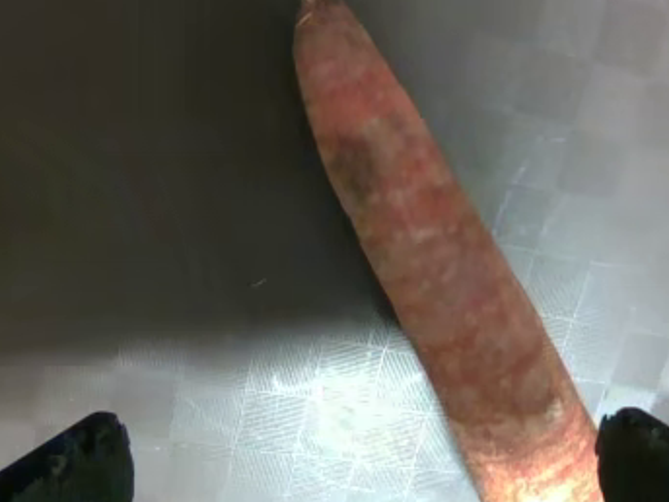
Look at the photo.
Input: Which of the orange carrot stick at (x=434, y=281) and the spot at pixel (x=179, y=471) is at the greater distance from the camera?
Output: spot at pixel (x=179, y=471)
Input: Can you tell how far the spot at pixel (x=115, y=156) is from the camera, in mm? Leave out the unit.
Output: 109
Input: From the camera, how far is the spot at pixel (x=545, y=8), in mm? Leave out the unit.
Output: 110
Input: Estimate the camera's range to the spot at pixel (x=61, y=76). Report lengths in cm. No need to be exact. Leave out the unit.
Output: 10
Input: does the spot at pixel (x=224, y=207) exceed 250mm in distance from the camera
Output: Nope
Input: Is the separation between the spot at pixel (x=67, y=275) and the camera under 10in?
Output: Yep
